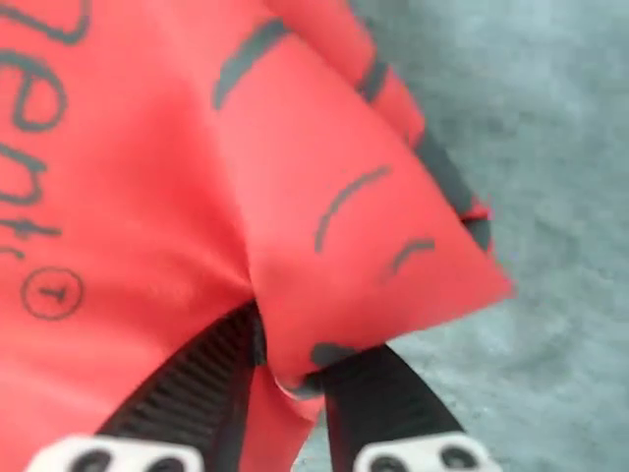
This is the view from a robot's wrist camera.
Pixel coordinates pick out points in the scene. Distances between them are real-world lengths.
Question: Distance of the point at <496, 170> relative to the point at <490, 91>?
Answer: Around 1.9 centimetres.

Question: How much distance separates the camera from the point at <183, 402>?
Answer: Around 8.8 centimetres.

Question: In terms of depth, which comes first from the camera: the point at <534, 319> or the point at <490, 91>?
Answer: The point at <490, 91>.

